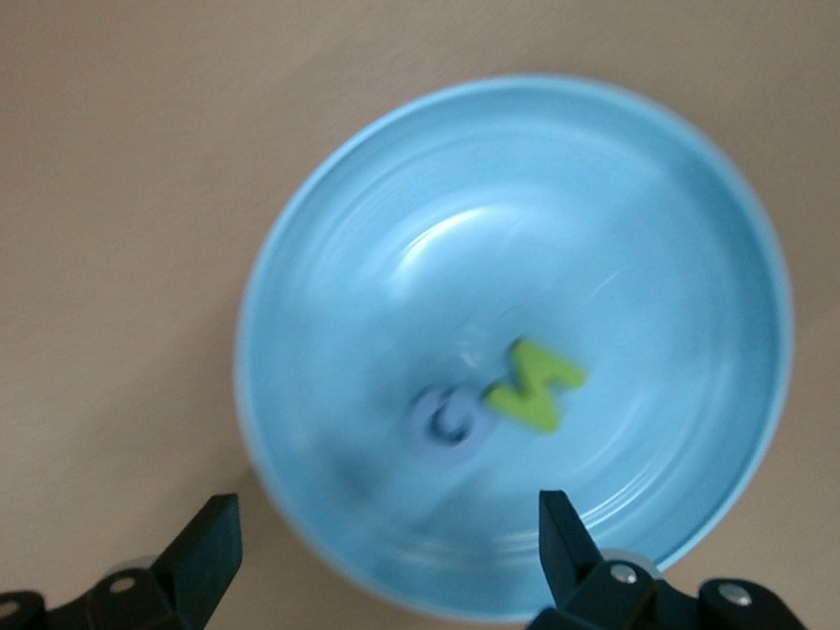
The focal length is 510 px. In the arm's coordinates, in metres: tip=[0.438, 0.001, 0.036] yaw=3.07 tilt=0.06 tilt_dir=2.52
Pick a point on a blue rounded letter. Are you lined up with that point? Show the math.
Blue rounded letter: at (449, 415)
Spot straight below the gripper: (389, 455)
Error right in the image ~ 0.024 m
Error up in the image ~ 0.016 m
Image right, in the arm's axes = (cos(yaw), sin(yaw)) = (cos(3.07), sin(3.07)) = (-0.997, 0.072)
Image up, in the arm's axes = (-sin(yaw), cos(yaw)) = (-0.072, -0.997)
Move = error right * image right + error up * image up = 0.024 * (-0.997, 0.072) + 0.016 * (-0.072, -0.997) = (-0.025, -0.014) m
New position = tip + move = (0.438, 0.001) + (-0.025, -0.014) = (0.413, -0.013) m
Length of the move = sqrt((-0.025)**2 + (-0.014)**2) = 0.029 m
Lined up (within 0.02 m)? 0.029 >= 0.02, so no
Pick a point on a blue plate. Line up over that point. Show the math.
Blue plate: at (393, 222)
Spot straight below the gripper: (389, 455)
Error right in the image ~ 0.004 m
Error up in the image ~ 0.089 m
Image right, in the arm's axes = (cos(yaw), sin(yaw)) = (cos(3.07), sin(3.07)) = (-0.997, 0.072)
Image up, in the arm's axes = (-sin(yaw), cos(yaw)) = (-0.072, -0.997)
Move = error right * image right + error up * image up = 0.004 * (-0.997, 0.072) + 0.089 * (-0.072, -0.997) = (-0.010, -0.088) m
New position = tip + move = (0.438, 0.001) + (-0.010, -0.088) = (0.428, -0.087) m
Length of the move = sqrt((-0.010)**2 + (-0.088)**2) = 0.089 m
Lined up already (within 0.02 m)? 0.089 >= 0.02, so no
